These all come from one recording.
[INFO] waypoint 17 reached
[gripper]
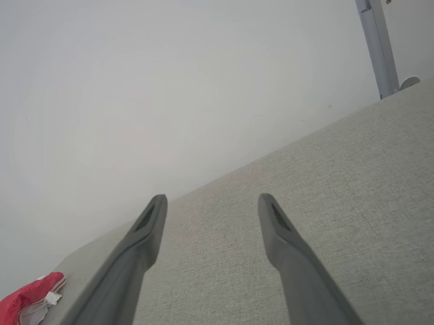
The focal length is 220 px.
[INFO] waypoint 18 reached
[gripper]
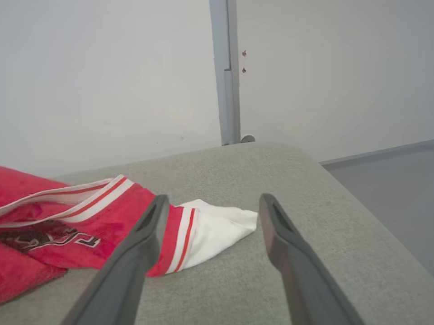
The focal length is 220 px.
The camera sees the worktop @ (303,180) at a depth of 35 centimetres.
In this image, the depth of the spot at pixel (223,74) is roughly 58 centimetres.
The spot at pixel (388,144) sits 88 centimetres from the camera.
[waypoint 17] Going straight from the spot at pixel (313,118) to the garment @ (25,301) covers 70 centimetres.
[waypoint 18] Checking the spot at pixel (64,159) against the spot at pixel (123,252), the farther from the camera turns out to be the spot at pixel (64,159).
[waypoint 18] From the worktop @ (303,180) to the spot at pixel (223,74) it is 36 centimetres.
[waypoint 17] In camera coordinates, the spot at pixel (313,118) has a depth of 53 centimetres.
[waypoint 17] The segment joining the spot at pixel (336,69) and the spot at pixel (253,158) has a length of 27 centimetres.
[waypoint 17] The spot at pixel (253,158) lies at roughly 59 centimetres from the camera.
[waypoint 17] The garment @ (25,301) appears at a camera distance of 39 centimetres.
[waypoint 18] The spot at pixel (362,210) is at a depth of 30 centimetres.
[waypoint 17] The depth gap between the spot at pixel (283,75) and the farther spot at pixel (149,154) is 10 centimetres.
